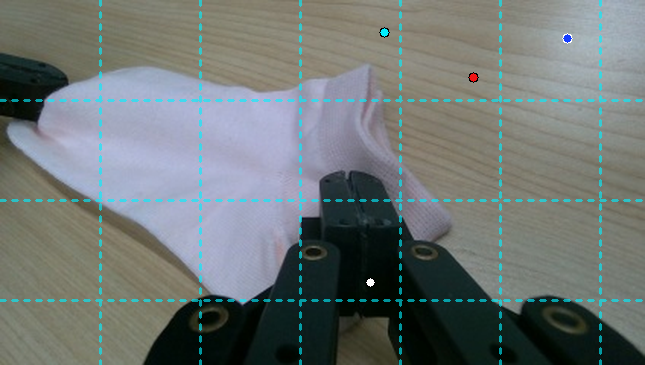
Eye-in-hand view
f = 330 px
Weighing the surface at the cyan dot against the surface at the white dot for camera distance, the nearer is the surface at the white dot.
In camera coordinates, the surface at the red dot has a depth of 13.8 cm.
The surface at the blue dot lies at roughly 13.8 cm from the camera.
